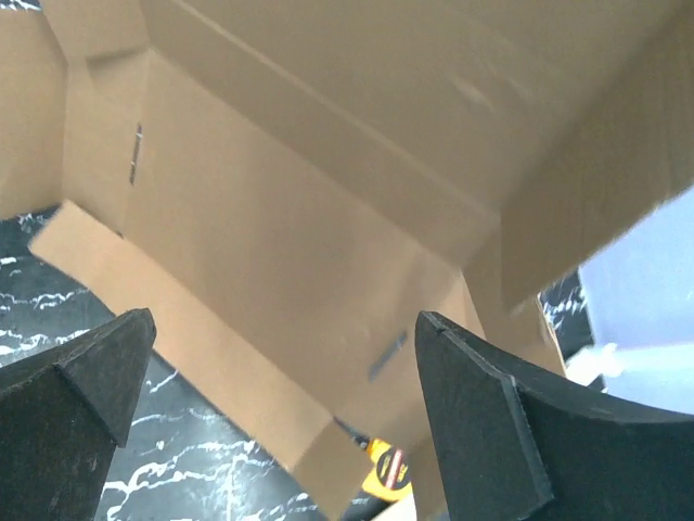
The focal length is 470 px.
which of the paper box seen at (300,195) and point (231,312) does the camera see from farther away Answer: Point (231,312)
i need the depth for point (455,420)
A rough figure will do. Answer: 11cm
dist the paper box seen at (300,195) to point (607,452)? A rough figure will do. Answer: 27cm
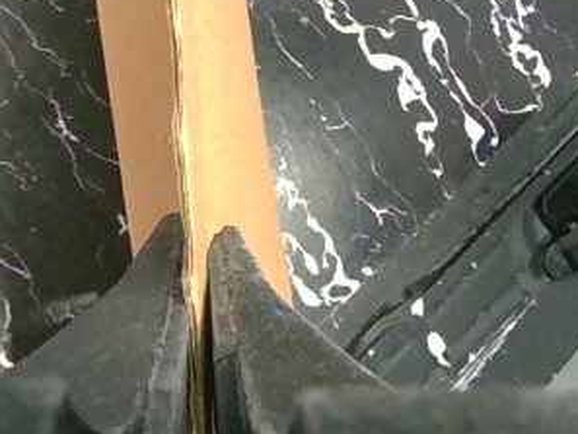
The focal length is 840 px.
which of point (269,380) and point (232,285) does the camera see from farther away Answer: Point (232,285)
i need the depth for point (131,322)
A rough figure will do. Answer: 10cm
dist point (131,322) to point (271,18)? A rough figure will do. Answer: 47cm
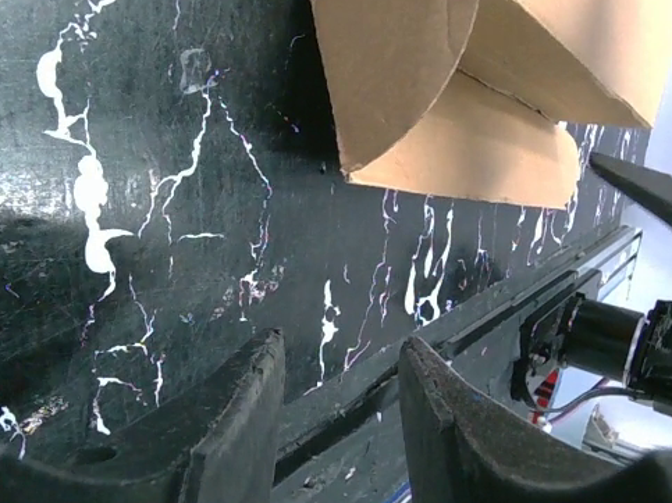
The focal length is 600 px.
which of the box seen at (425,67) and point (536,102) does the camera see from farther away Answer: Point (536,102)
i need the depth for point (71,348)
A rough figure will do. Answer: 15cm
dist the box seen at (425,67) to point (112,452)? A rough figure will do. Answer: 13cm
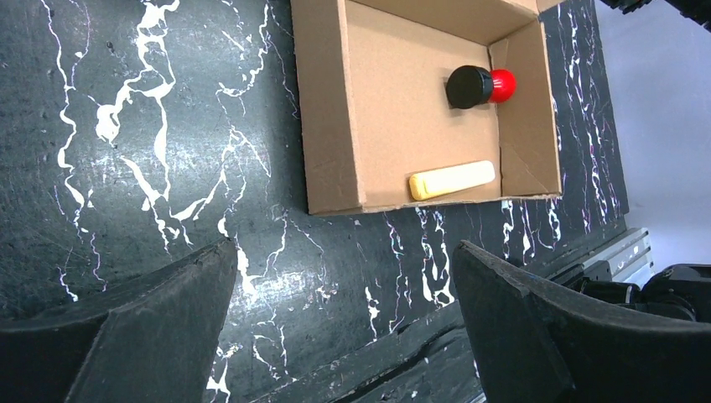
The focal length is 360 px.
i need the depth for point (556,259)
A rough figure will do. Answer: 47cm
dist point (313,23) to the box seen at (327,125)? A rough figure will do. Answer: 7cm
